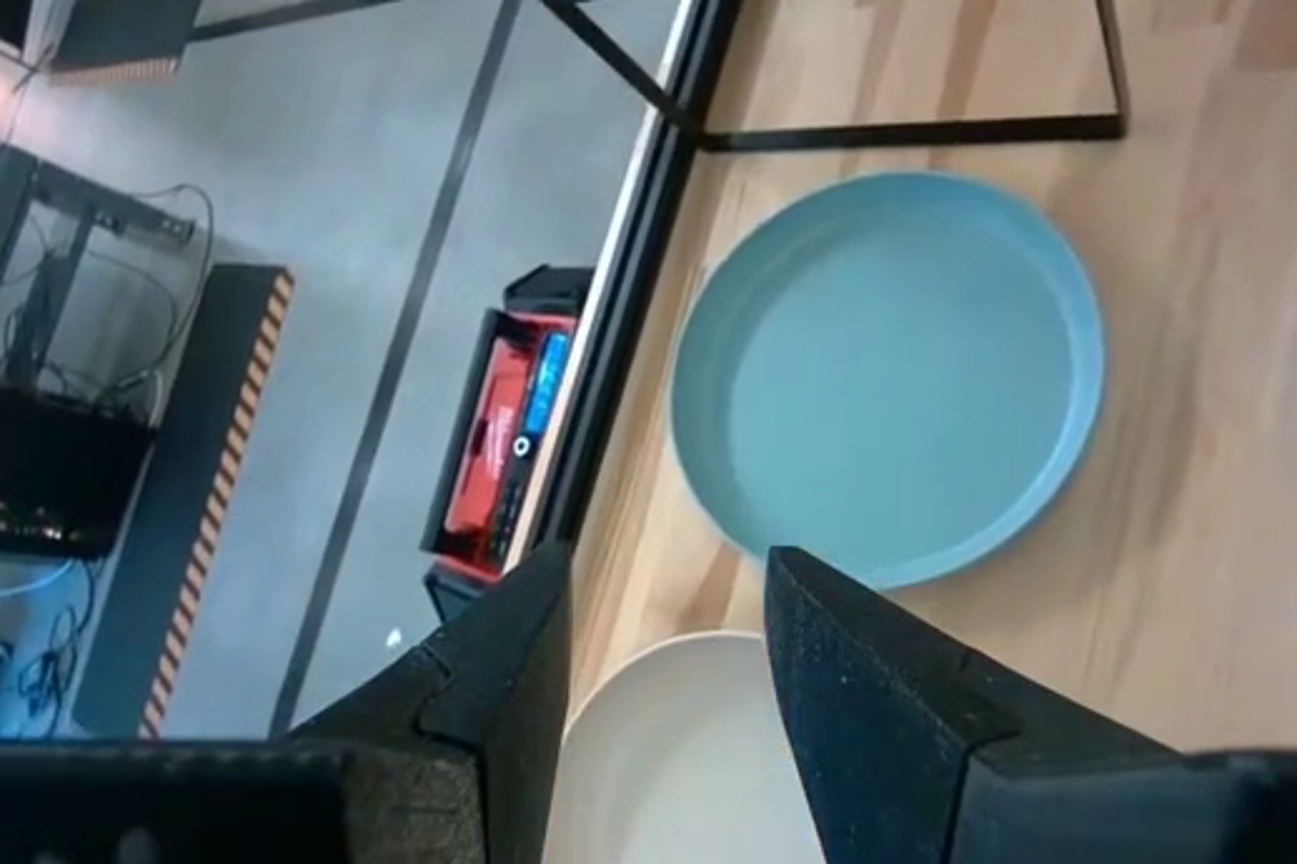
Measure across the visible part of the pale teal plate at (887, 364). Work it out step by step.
Actual span ≈ 18.3 cm
Edges: (689, 319), (1089, 429)
Span in pixels = √((1089 − 689)² + (429 − 319)²) = 415 px
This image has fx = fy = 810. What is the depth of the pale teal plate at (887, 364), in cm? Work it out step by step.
Distance from the camera = focal length × actual span / span in pixels = 810 × 18.3 / 415 = 35.7 cm
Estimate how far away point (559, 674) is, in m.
0.087
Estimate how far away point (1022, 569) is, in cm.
31.4
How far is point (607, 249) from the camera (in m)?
0.473
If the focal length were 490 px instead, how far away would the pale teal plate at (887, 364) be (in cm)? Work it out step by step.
Distance from the camera = focal length × actual span / span in pixels = 490 × 18.3 / 415 = 21.6 cm
